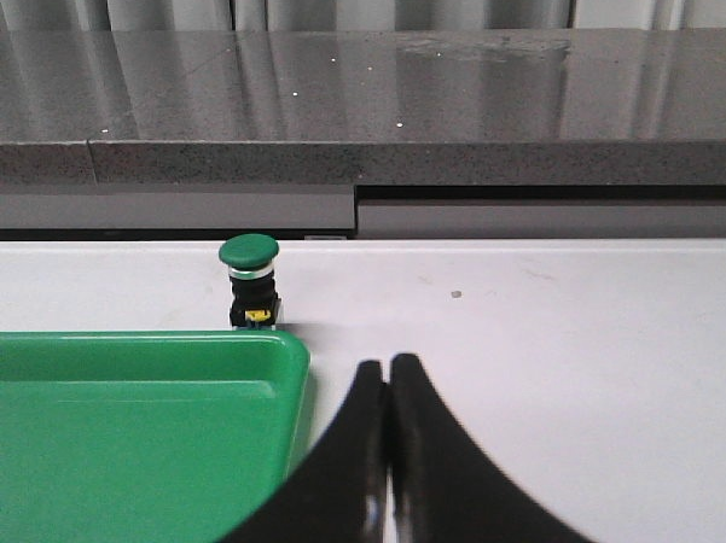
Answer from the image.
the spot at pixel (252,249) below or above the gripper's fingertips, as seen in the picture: above
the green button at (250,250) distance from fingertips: 28.3 cm
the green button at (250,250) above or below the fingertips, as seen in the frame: above
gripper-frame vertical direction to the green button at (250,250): down
